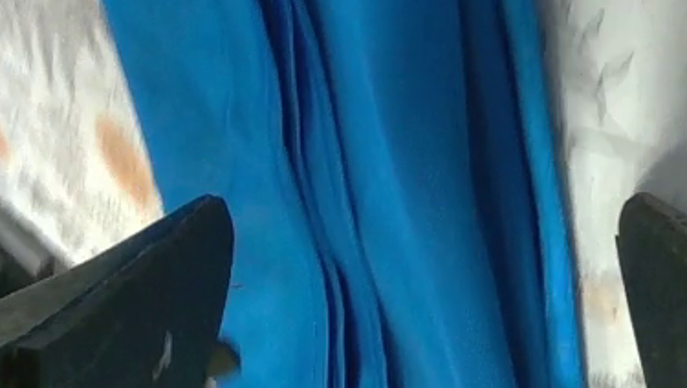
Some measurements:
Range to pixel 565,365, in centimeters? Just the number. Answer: 17.8
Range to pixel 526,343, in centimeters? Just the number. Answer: 17.9
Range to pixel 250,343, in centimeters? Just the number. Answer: 27.4
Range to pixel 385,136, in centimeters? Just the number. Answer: 16.6
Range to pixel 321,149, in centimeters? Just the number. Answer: 20.2
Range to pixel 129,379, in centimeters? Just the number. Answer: 10.5
